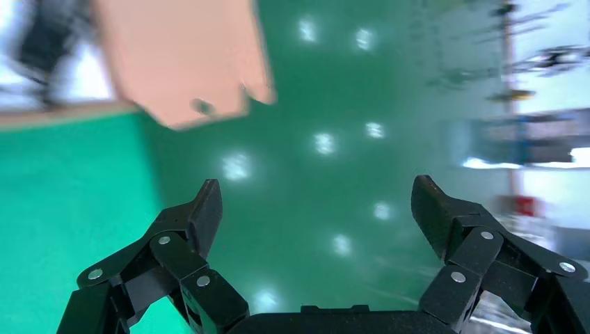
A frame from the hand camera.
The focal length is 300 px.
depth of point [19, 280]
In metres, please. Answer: 0.332 metres
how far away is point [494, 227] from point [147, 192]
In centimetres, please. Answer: 44.2 centimetres
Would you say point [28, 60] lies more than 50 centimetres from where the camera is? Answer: nope
